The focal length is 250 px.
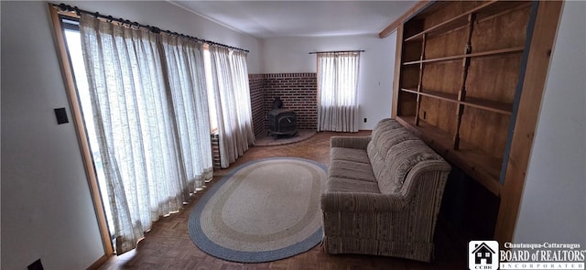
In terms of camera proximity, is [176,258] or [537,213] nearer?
[537,213]

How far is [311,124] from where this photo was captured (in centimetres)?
614

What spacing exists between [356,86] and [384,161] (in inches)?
142

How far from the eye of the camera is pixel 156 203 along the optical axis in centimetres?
244

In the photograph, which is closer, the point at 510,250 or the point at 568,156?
the point at 568,156

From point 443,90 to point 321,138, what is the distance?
2994 millimetres

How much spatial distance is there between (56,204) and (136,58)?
4.12 ft

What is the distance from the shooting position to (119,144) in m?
2.00

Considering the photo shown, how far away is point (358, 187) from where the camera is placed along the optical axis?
2.21 metres

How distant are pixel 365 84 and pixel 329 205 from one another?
177 inches

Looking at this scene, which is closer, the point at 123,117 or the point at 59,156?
the point at 59,156

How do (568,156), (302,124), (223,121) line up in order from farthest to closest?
(302,124) → (223,121) → (568,156)

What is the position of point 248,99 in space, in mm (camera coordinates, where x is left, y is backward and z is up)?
(853, -4746, 686)

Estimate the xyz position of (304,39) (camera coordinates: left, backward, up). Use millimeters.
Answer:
(-263, -5688, 2191)

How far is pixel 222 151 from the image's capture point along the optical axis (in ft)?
12.5

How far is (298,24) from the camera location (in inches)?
161

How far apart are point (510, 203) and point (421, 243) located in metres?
0.66

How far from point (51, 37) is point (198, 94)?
63.7 inches

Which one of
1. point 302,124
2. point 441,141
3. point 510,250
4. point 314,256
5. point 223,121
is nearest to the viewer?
point 510,250

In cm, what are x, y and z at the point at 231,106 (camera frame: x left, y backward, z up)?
(101, -403, 46)

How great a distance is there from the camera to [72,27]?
176cm

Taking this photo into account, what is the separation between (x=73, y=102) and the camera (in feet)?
5.57

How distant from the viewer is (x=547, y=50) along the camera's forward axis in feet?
3.78
